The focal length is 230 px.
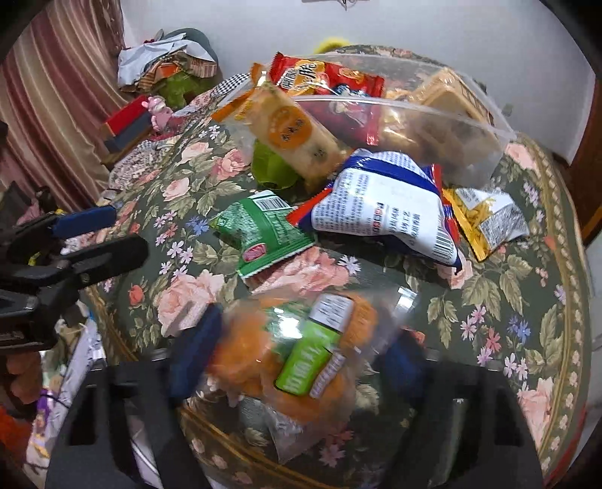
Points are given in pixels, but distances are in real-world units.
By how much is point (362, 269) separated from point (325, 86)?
0.153 metres

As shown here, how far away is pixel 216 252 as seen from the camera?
15.8cm

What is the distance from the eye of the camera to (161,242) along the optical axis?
0.576 feet

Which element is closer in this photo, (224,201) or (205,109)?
(224,201)

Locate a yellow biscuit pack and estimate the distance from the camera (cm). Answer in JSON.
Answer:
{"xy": [294, 132], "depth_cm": 13.0}

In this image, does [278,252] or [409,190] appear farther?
[278,252]

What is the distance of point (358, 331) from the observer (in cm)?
7.8

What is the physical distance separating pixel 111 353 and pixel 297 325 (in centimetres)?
16.0

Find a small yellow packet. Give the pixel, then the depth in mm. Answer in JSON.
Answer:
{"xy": [485, 218], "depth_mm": 119}

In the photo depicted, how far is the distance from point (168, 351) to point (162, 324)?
0.076 meters

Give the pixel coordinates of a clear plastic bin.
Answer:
(485, 128)

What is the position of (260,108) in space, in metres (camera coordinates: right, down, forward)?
(-0.019, -0.082, 0.115)

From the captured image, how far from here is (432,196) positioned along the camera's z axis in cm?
10.7

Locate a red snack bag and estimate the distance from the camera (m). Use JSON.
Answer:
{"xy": [331, 79], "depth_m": 0.160}

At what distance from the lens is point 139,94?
107.7cm

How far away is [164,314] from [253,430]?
94mm

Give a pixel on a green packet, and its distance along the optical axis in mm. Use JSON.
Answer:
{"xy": [263, 226], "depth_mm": 136}

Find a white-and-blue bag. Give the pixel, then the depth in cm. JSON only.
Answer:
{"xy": [384, 203], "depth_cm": 10.9}

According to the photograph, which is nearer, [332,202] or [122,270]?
[122,270]

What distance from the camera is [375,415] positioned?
8.6 cm

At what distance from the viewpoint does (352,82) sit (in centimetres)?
15.7

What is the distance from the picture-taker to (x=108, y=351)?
127 mm

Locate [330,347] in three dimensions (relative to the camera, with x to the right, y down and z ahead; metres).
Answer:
(0.012, 0.033, 0.074)
